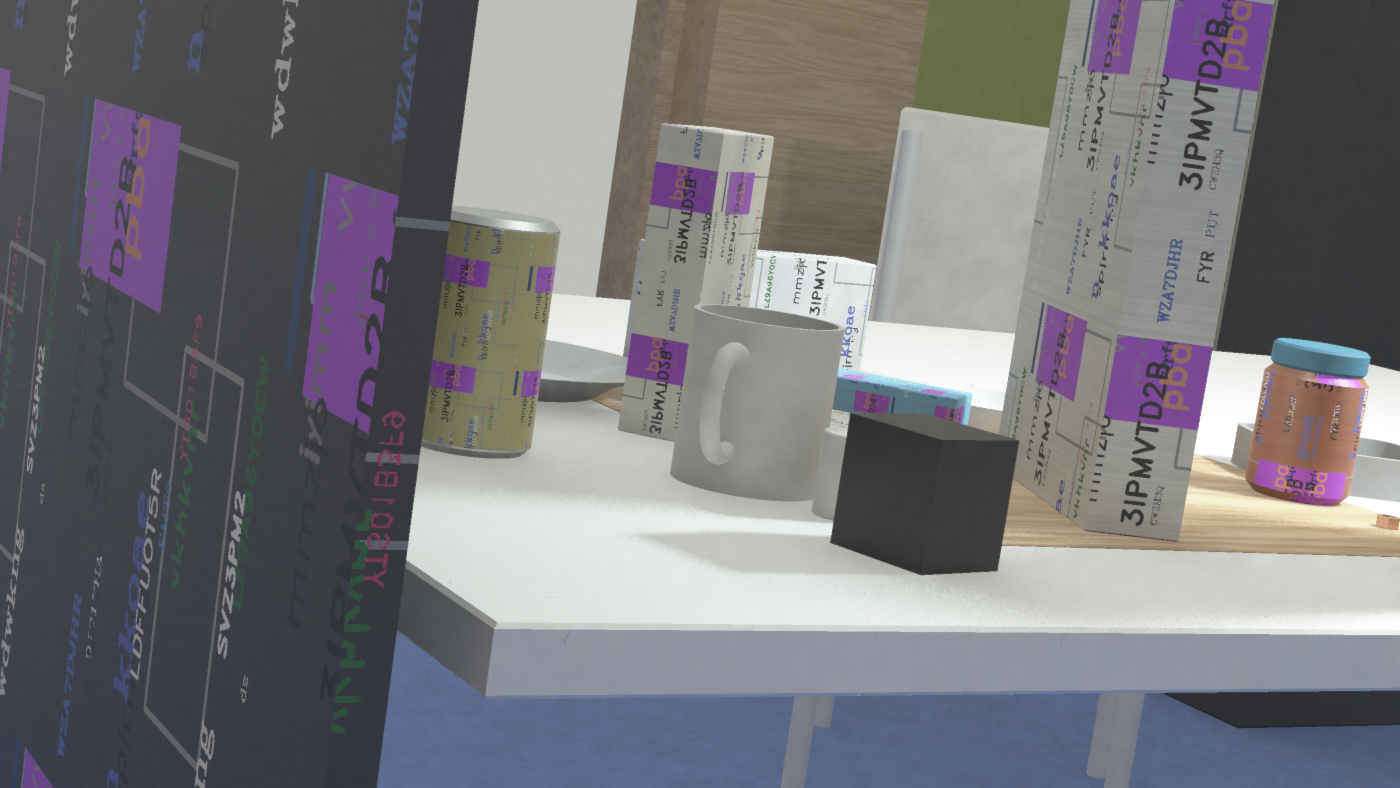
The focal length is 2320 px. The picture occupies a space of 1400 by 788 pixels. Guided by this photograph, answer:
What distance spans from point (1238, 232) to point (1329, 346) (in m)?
2.161

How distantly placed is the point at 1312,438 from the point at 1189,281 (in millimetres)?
258

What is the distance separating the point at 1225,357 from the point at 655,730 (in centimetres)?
103.8

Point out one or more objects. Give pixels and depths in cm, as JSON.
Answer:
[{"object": "mug", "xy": [755, 402], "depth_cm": 116.7}, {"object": "jar", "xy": [1308, 422], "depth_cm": 141.7}]

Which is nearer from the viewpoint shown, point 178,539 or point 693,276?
point 178,539

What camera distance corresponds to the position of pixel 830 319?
5.106 feet

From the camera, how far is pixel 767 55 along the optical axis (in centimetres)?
349.7

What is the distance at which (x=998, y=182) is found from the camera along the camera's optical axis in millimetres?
3062

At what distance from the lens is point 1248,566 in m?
1.190

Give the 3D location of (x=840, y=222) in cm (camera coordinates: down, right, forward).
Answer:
(-26.8, 21.9, 361.7)

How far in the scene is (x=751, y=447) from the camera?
117.0cm

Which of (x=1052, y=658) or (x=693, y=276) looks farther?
(x=693, y=276)

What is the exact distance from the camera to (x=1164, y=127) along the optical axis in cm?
119.1

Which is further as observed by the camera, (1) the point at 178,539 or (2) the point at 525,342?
(2) the point at 525,342

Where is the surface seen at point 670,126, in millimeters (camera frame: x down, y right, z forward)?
(-150, -17, 1298)

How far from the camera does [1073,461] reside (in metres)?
1.252

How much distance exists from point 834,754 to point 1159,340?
1912mm

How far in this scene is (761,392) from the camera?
116.6 cm
